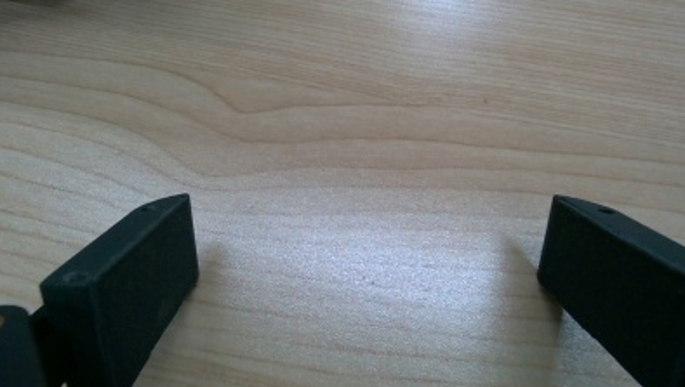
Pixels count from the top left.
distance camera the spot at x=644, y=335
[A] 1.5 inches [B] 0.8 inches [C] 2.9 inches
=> C
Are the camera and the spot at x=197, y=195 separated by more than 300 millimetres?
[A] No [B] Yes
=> A
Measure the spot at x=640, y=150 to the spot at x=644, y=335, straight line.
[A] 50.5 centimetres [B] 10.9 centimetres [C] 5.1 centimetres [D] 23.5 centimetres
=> B
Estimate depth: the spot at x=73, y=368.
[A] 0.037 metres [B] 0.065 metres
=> B
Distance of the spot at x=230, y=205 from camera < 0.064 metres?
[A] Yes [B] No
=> B
